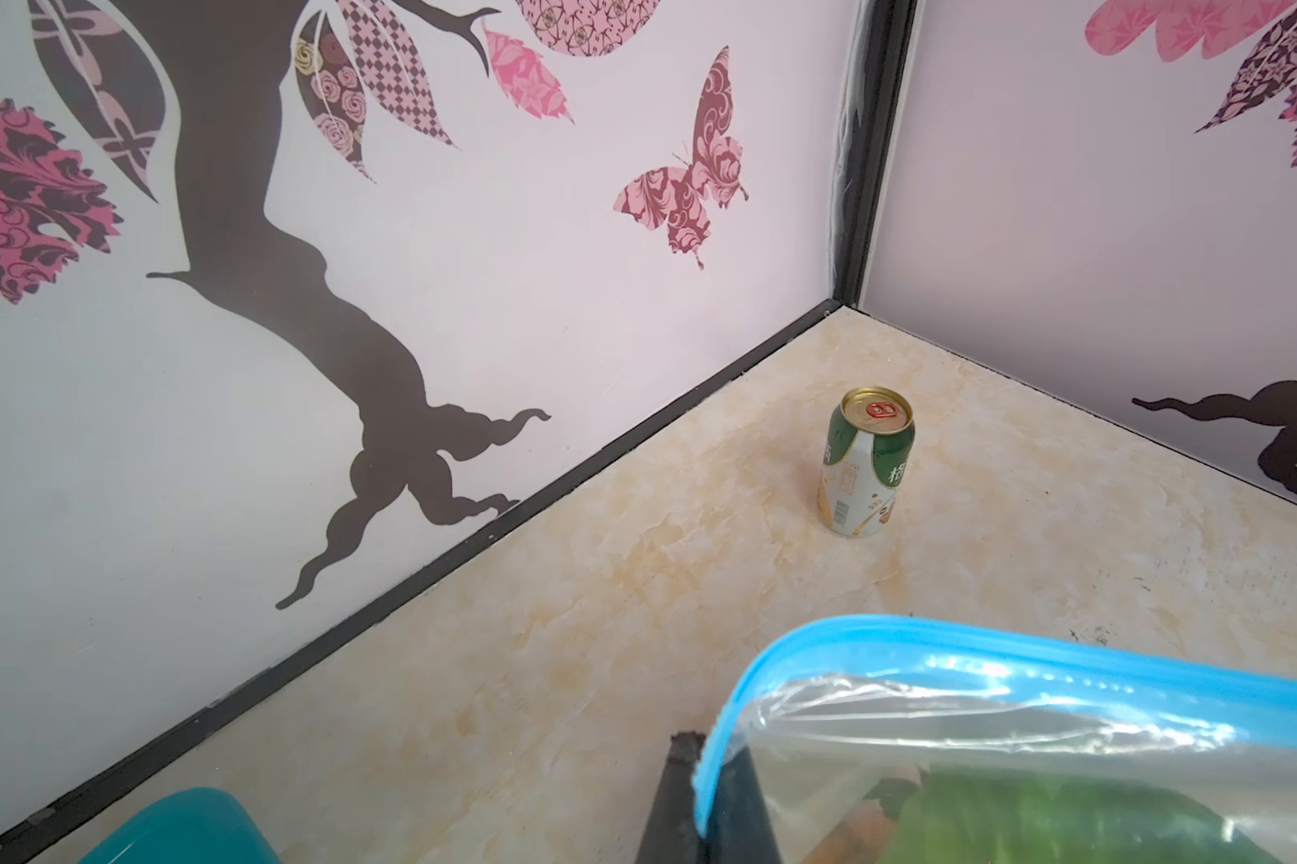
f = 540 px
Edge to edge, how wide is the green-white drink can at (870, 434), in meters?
0.061 m
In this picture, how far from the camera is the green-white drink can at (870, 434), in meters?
0.399 m
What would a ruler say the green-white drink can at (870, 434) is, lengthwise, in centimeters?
12.0 cm
